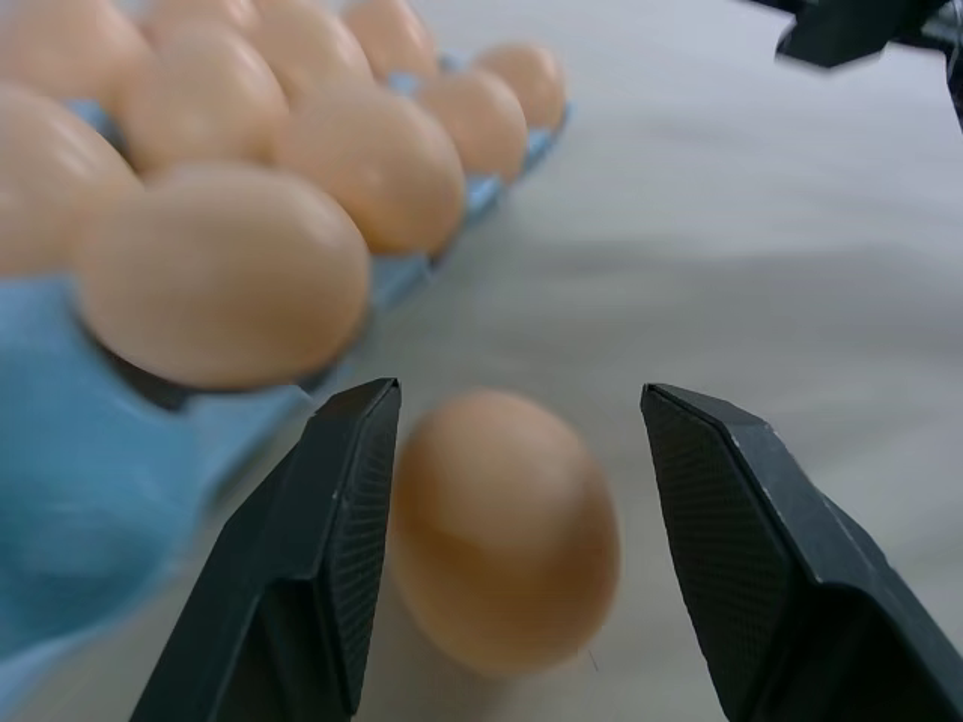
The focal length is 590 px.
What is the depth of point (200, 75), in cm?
14.8
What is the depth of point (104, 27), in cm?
16.2
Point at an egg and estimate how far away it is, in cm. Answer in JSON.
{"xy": [504, 527], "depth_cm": 8.7}
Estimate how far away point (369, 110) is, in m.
0.134
